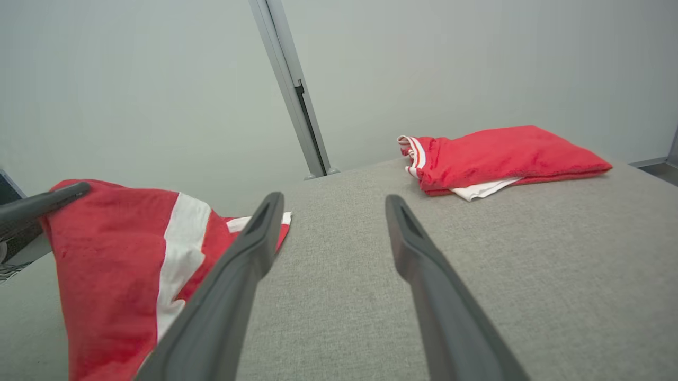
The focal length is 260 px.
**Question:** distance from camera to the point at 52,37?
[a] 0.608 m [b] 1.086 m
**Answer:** a

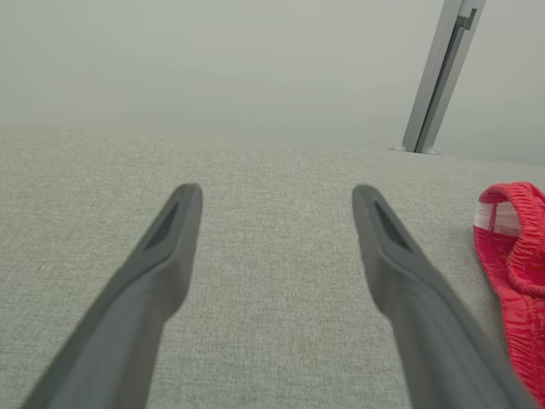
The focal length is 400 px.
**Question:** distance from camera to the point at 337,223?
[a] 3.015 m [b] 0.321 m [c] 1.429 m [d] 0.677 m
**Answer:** b

